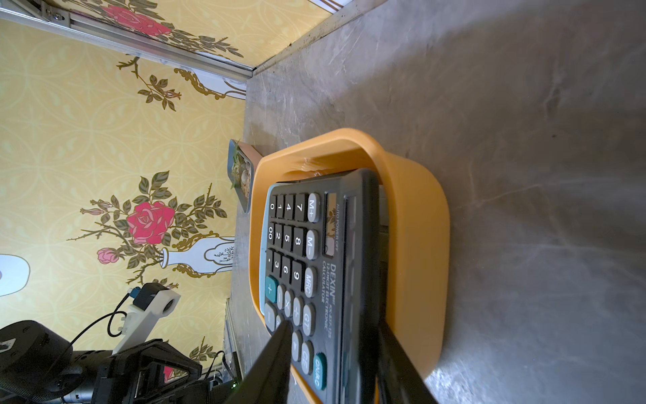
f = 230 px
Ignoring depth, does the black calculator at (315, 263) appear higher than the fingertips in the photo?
Yes.
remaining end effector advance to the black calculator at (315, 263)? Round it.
3 centimeters.
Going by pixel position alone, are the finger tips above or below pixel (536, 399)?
Above.
